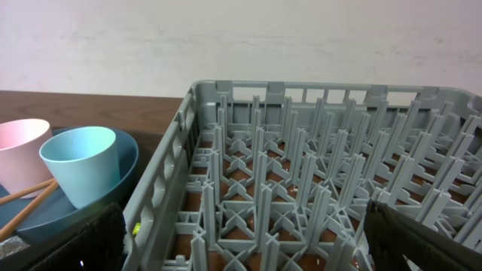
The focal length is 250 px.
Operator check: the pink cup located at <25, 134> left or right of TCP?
Left.
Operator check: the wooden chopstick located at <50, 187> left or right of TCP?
Left.
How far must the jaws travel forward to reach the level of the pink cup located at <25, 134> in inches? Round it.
Roughly 8 inches.
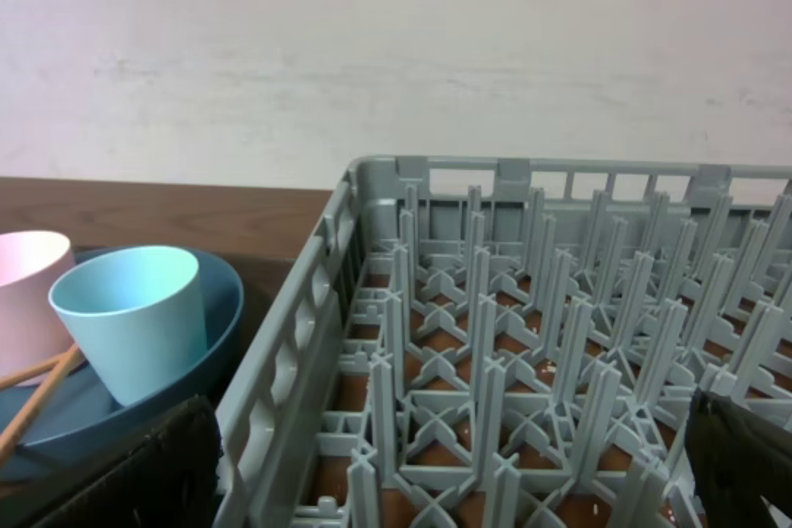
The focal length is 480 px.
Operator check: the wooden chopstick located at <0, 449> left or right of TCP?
Left.
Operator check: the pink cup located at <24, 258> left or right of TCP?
Left.
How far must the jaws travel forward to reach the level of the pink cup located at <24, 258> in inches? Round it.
Roughly 8 inches.
